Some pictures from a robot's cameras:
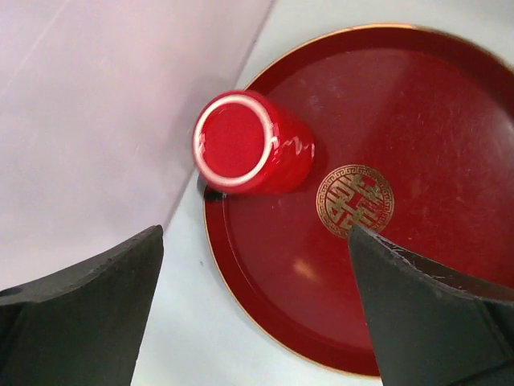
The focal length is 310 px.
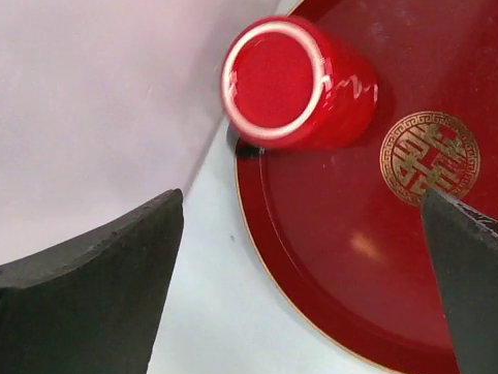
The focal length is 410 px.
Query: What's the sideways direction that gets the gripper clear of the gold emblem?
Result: left
